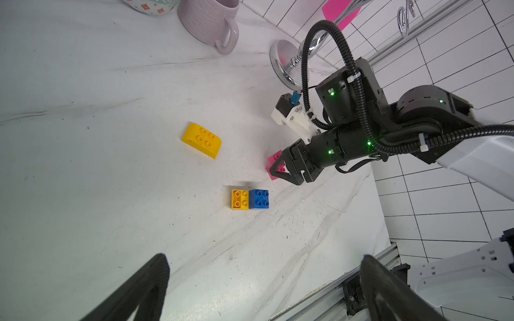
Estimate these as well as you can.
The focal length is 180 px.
L/R of the yellow lego brick seen at (197,137) w.r.t. gripper ... Left.
the blue brick seen at (259,195) lateral offset from jaws ... 1.0cm left.
the blue brick seen at (259,195) depth along approach from the jaw tips ... 20.0cm.
tool tip to the yellow lego brick seen at (197,137) along axis ... 22.0cm.
